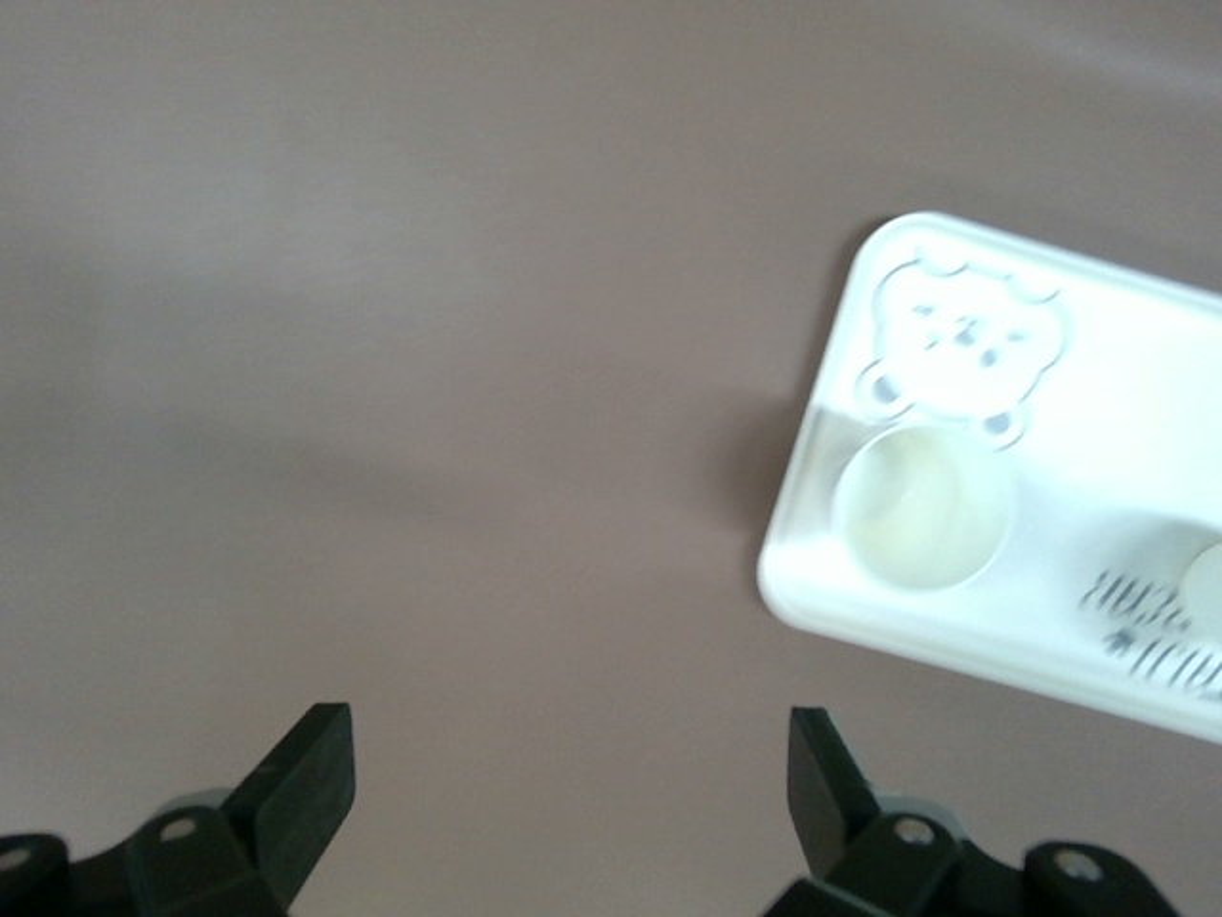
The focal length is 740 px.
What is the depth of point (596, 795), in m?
0.42
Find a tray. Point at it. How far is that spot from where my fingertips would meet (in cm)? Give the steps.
Where the fingertips would meet: at (570, 746), depth ≈ 16.4 cm
Tray: at (1089, 402), depth ≈ 38.4 cm
Ahead = object depth − fingertip depth = 38.4 − 16.4 = 22.0 cm
Right of the fingertips ≈ 25.7 cm
Down from the fingertips ≈ -9.6 cm
Distance = √(ahead² + right² + down²) = √(22.0² + 25.7² + (-9.6)²) = 35.2 cm
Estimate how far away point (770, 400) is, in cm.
39.0
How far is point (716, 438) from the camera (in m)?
0.39
